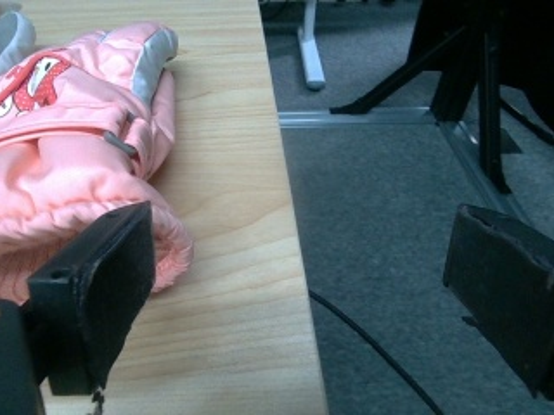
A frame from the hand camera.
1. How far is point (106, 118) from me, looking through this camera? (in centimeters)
13.1 cm
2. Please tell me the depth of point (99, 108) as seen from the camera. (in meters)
0.137 m
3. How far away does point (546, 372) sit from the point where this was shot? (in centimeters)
6.8 cm
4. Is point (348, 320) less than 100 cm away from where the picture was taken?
Yes
